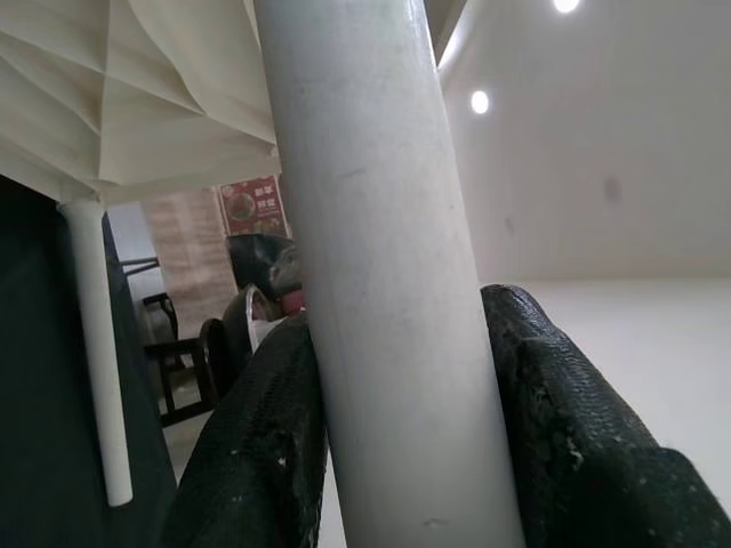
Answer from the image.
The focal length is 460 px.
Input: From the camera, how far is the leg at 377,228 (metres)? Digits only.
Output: 0.069
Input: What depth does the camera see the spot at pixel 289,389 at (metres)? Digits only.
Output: 0.067
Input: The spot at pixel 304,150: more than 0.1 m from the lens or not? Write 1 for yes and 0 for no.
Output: 0
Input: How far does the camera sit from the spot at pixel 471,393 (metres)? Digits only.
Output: 0.068
